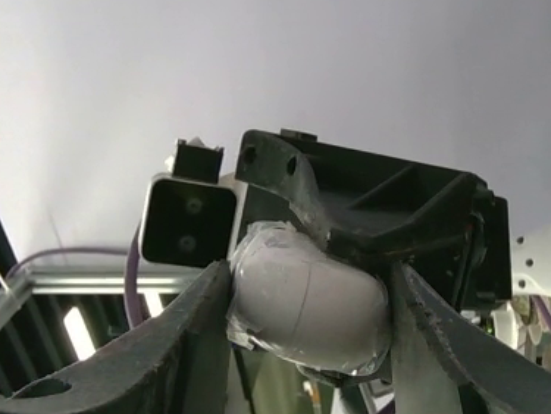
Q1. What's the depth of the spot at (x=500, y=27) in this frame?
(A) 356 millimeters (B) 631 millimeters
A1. B

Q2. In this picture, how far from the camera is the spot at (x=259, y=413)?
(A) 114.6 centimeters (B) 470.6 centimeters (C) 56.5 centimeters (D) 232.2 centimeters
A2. B

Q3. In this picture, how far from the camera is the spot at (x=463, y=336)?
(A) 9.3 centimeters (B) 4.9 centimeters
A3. A

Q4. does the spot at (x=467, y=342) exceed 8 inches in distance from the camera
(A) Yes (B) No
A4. B

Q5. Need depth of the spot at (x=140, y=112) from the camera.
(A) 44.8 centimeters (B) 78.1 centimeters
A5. B

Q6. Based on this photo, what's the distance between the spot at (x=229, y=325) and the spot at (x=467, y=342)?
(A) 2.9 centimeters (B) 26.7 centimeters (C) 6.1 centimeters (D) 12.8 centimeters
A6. C

